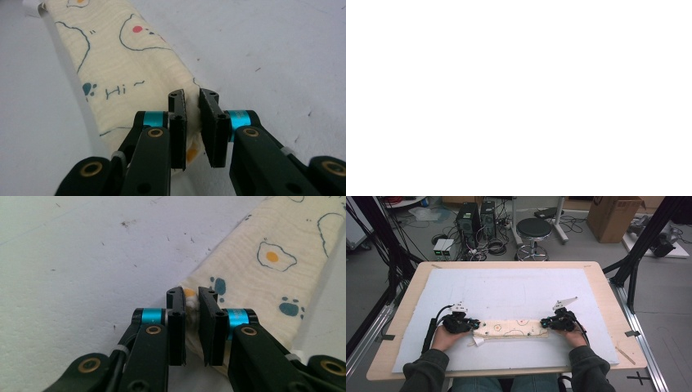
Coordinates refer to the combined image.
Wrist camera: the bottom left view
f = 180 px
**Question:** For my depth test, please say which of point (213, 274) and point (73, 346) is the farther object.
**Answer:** Point (213, 274) is further.

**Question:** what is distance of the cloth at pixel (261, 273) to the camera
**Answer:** About 131mm from the camera.

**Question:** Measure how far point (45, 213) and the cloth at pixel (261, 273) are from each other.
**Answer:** They're about 177mm apart.

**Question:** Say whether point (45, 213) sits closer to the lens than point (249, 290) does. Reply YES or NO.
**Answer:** NO.

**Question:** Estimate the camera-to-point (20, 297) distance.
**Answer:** 106mm from the camera.

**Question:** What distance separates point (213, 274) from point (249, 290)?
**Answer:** It comes to 27mm.

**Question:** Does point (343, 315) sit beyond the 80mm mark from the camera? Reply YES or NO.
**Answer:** YES.

